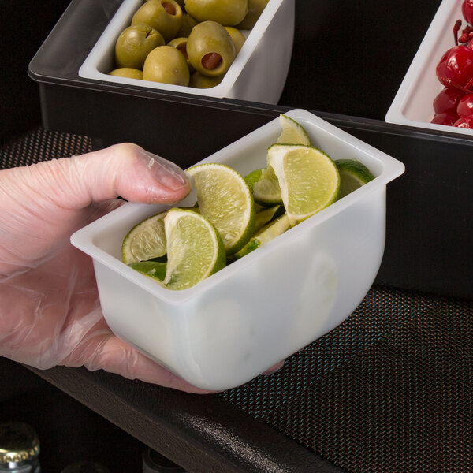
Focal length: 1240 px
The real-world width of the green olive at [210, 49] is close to three centimetres.
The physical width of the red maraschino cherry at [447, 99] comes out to two centimetres.
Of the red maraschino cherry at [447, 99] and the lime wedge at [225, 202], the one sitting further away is the red maraschino cherry.
